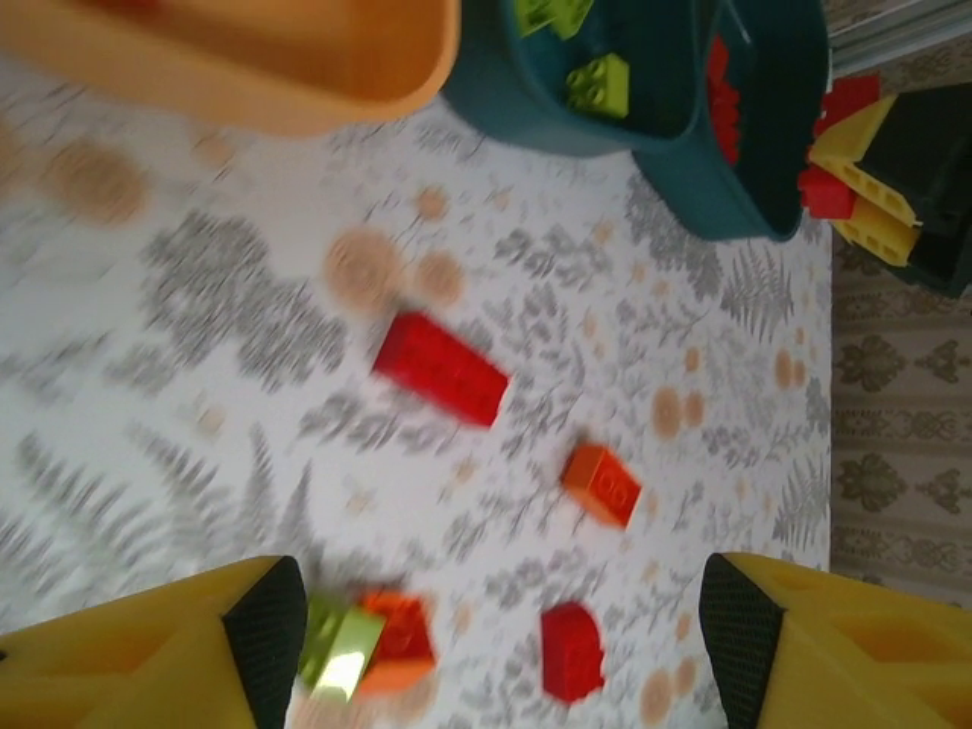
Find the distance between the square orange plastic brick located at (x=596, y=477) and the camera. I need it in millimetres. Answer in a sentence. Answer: The z-distance from the camera to the square orange plastic brick located at (x=596, y=477) is 343 millimetres.
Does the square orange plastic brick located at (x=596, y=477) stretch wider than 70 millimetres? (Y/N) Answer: N
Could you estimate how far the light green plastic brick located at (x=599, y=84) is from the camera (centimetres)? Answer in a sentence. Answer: The z-distance from the camera to the light green plastic brick located at (x=599, y=84) is 34.4 centimetres.
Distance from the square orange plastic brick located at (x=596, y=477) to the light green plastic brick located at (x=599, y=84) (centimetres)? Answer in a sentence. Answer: distance from the light green plastic brick located at (x=599, y=84) to the square orange plastic brick located at (x=596, y=477) is roughly 23.0 centimetres
